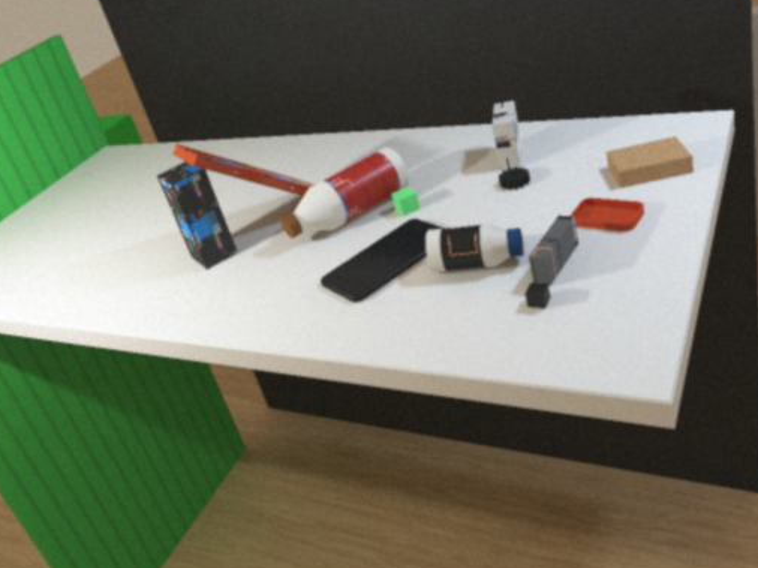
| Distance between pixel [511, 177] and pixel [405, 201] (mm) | 134 |
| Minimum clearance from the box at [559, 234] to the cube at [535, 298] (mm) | 18 |
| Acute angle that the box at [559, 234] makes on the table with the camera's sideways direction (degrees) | 58 |
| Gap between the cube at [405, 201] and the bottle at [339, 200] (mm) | 13 |
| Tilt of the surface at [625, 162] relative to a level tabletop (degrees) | 1 |
